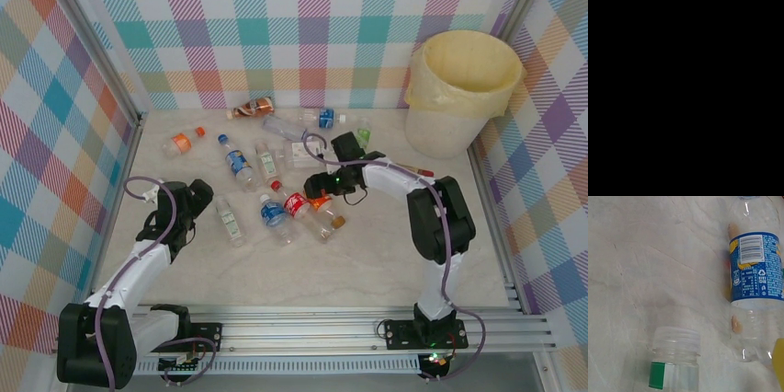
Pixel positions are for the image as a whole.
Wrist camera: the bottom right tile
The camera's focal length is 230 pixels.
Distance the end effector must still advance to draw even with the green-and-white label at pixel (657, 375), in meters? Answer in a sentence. Depth-wise, along the approach, the green-and-white label at pixel (657, 375) lies in front of the fingers by 0.053 meters.
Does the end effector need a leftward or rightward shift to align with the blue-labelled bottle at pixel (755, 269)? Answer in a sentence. In the photo, the blue-labelled bottle at pixel (755, 269) is found to the right of the gripper.
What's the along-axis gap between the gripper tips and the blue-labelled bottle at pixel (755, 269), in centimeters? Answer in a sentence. The along-axis distance from the fingertips to the blue-labelled bottle at pixel (755, 269) works out to 15.0 centimeters.
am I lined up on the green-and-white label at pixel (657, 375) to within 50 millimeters No.
